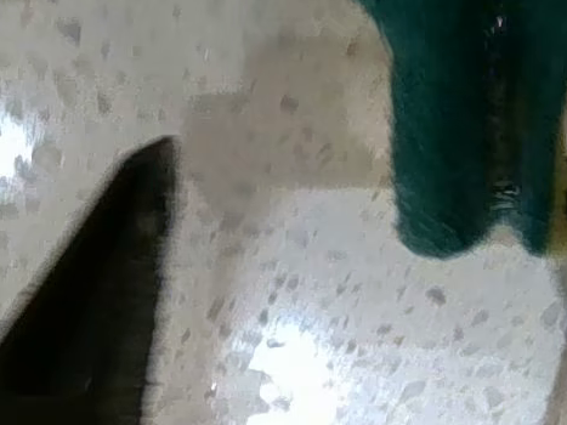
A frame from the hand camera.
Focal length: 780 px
- Please tell me the depth of the spot at pixel x=437, y=77 as seen from the camera.
A) 0.035 m
B) 0.104 m
C) 0.060 m
D) 0.020 m
- B)
- Relative to the spot at pixel x=103, y=22, how far back does the spot at pixel x=502, y=366 sit?
A) 0.013 m
B) 0.003 m
C) 0.025 m
D) 0.006 m
- C)
- Camera distance of the spot at pixel x=188, y=11?
A) 0.323 m
B) 0.209 m
C) 0.088 m
D) 0.136 m
- D)
- What's the distance from my viewpoint to the spot at pixel x=13, y=183?
A) 1.411 m
B) 0.658 m
C) 0.143 m
D) 0.307 m
- C)
- So how far away from us is the spot at pixel x=378, y=361 in this picture?
A) 0.291 m
B) 0.159 m
- B)
